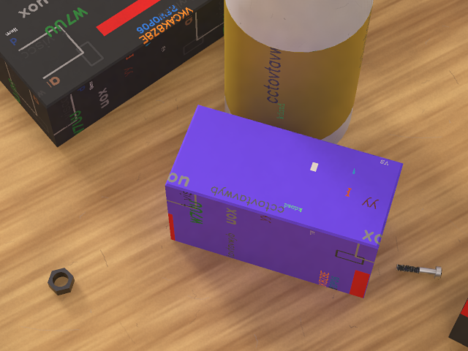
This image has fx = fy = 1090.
Question: At what distance from the camera does the nut at (58,275) appear? Answer in a sentence.
Answer: The depth of the nut at (58,275) is 46.4 centimetres.

Question: For my depth test, please say which of the surface at (196,185) and the surface at (207,5) is the farther object. Answer in a sentence.
Answer: Of the surface at (196,185) and the surface at (207,5), the more remote from the camera is the surface at (207,5).

Question: Range to the box at (280,199)? Answer in a sentence.
Answer: The box at (280,199) lies at roughly 42.6 centimetres from the camera.

Question: Find the distance between the bolt at (421,270) and the camera. Answer in a sentence.
Answer: Relative to the camera, the bolt at (421,270) sits at a depth of 46.4 centimetres.

Question: Estimate how far the bolt at (421,270) lies from the box at (280,199) in the physical scene. Answer in a sentence.
Answer: The estimated distance from the bolt at (421,270) to the box at (280,199) is 7.9 centimetres.

Question: Say the depth of the surface at (0,9). Answer in a sentence.
Answer: The distance from the camera to the surface at (0,9) is 48.9 centimetres.

Question: How far back from the lens is the surface at (431,20)? Answer in a sentence.
Answer: Judging by eye, the surface at (431,20) is 53.1 centimetres from the camera.

